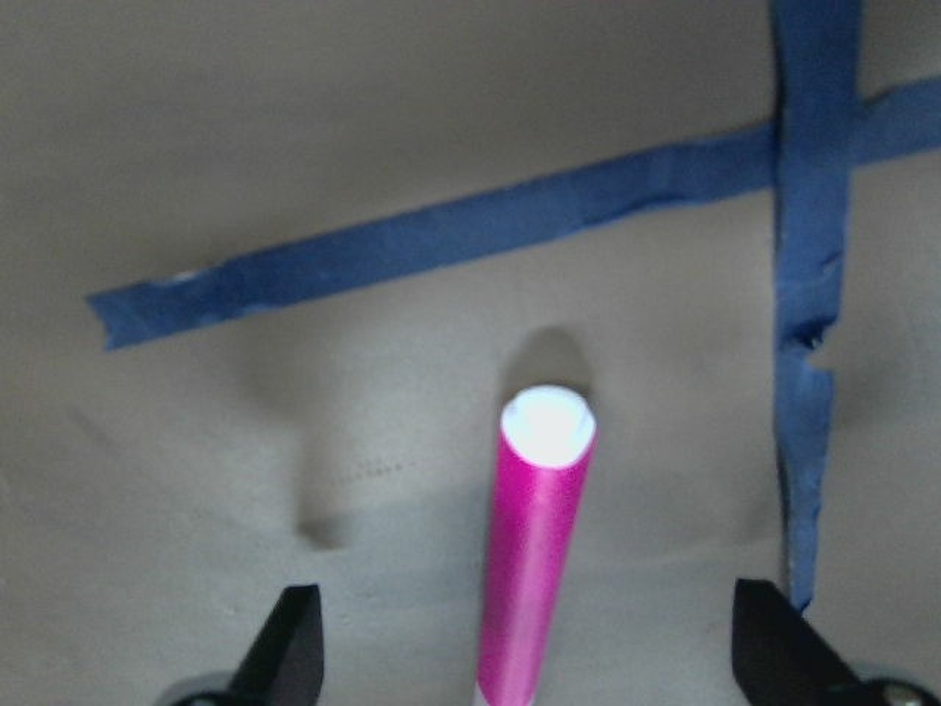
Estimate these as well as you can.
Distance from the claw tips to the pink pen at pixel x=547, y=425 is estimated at seven centimetres.
